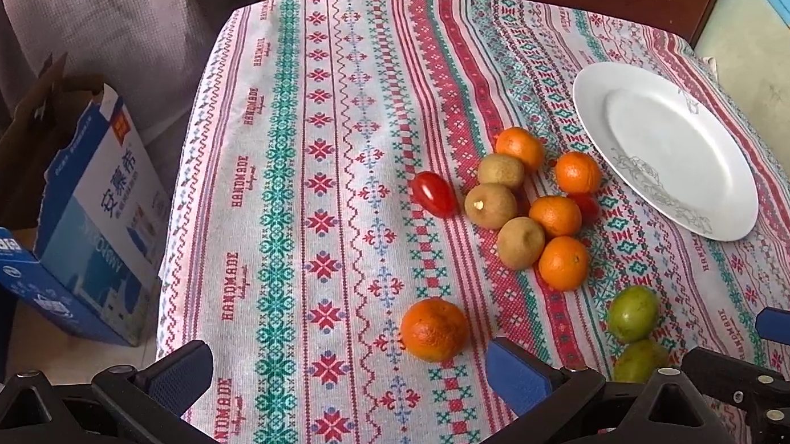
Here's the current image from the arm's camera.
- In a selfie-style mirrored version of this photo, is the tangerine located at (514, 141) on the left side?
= yes
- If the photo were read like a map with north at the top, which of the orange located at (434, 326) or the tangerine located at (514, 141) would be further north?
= the tangerine
